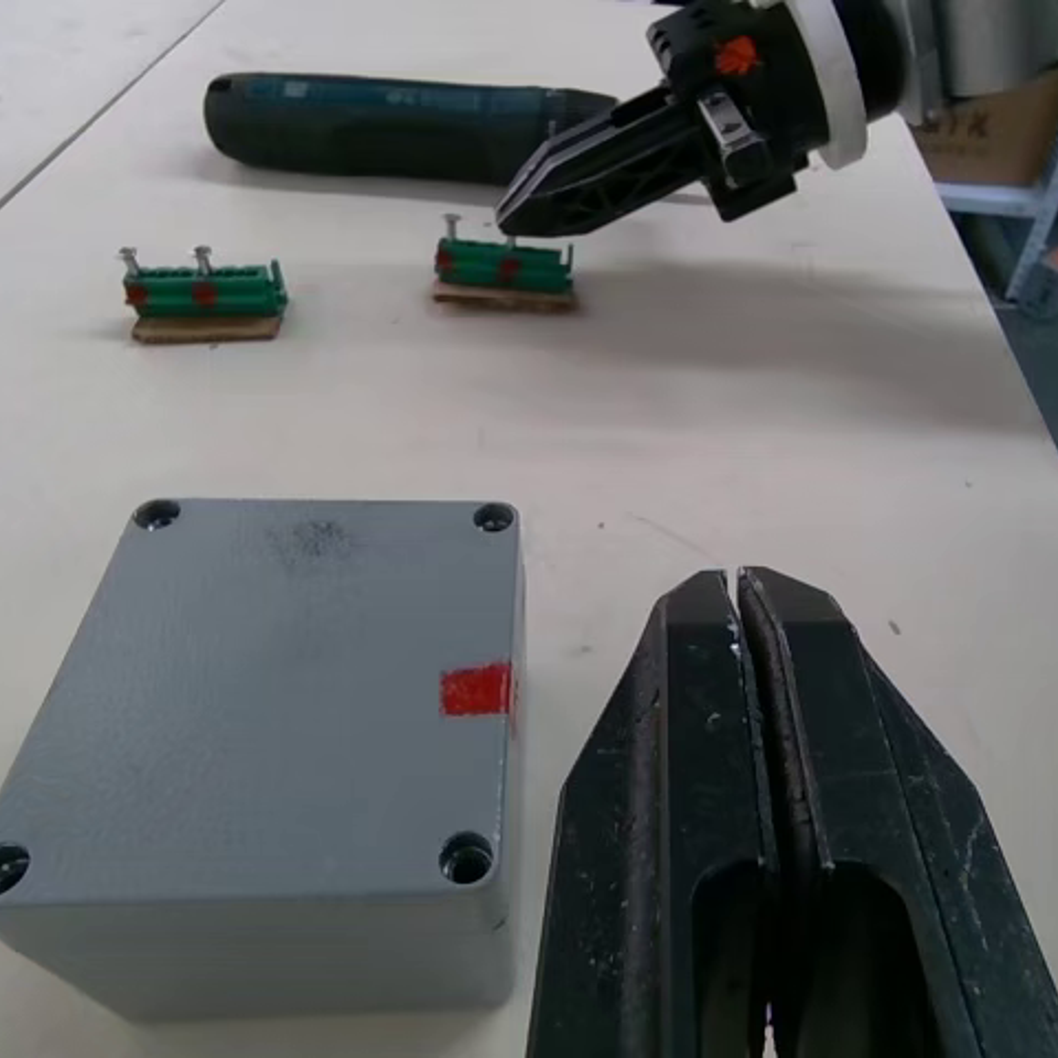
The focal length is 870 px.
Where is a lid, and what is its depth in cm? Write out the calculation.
Location: (278, 660)
Endpoints: (45, 703), (512, 703)
Size in the image = 512 − 45 = 467 px
Physical size ≈ 7.1 cm
Distance from the camera = focal length × physical size / size in the image = 870 × 7.1 / 467 = 13.2 cm
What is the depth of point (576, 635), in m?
0.212
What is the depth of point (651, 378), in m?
0.284
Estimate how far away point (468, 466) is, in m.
0.249
